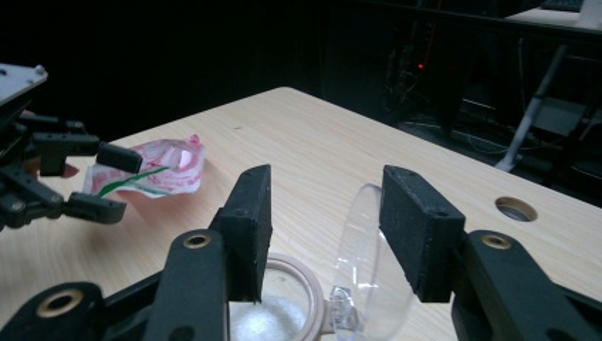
Tell me how far into the scene the spot at (x=415, y=46) sits, measured from the camera.
194.5 centimeters
How far away does the spot at (x=446, y=245) sit from the point where this was shot?
7.2 centimeters
Which is further into the scene, the spot at (x=477, y=127) or the spot at (x=202, y=84)?
the spot at (x=477, y=127)
Depth of the spot at (x=122, y=236) from the viewer?
35.9 centimeters
